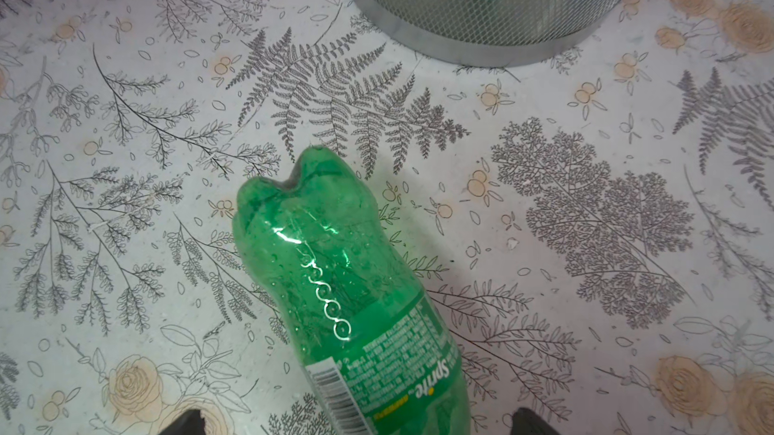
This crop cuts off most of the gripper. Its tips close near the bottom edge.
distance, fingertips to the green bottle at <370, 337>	2.7cm
